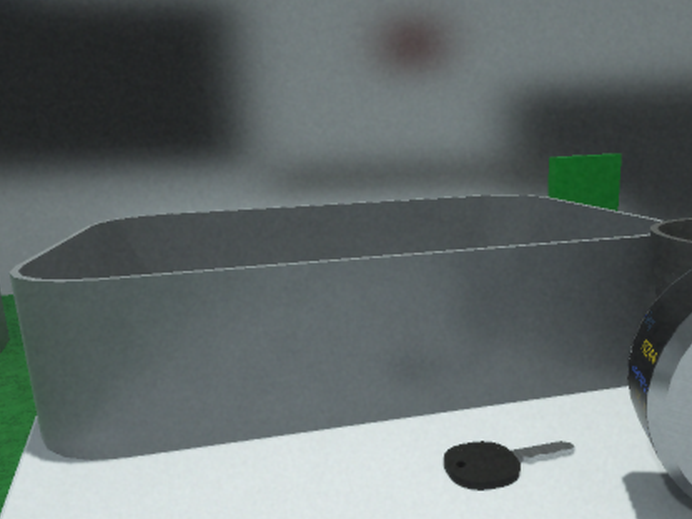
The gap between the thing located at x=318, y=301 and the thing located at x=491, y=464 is 3.3 centimeters.
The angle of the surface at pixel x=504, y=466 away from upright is 90°.
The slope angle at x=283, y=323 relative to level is 90°.
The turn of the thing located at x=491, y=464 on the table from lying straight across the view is 11°.
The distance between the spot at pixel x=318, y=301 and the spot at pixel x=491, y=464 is 9.2 centimeters.
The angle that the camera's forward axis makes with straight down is 78°.
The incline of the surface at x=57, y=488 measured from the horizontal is 0°.
